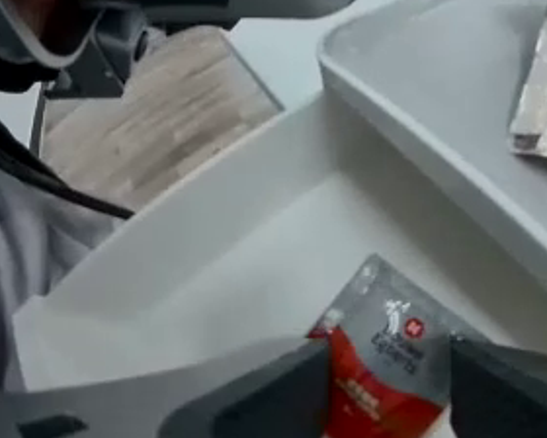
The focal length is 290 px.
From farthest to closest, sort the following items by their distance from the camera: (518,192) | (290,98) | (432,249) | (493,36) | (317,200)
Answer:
(290,98), (317,200), (432,249), (493,36), (518,192)

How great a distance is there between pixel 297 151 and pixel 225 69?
5.051ft

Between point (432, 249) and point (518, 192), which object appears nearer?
point (518, 192)

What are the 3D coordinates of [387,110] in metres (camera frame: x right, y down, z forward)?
(0.028, -0.028, 0.069)

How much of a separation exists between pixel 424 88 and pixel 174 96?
1613 millimetres

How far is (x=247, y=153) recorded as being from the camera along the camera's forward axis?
0.108 m

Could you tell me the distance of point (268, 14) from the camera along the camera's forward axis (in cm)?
9.5

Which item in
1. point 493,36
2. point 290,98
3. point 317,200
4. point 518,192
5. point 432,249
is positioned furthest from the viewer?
point 290,98

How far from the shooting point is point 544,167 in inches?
2.10

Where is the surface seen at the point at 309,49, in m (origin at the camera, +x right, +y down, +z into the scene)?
(0.022, -0.136, 0.219)

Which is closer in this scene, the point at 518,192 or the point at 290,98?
the point at 518,192

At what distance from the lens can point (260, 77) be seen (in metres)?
0.221

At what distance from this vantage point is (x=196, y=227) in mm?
126

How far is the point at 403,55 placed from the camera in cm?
8.3

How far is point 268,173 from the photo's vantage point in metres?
0.121

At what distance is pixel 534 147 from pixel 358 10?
0.800ft

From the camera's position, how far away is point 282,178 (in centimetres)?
12.7

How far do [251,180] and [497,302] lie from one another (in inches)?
4.47

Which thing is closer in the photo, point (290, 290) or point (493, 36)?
point (493, 36)

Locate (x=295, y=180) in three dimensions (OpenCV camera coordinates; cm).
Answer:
(1.0, -1.7, 13.3)

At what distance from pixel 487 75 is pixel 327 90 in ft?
0.184

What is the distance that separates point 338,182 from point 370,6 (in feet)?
0.667

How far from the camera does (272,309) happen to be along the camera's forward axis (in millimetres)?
130
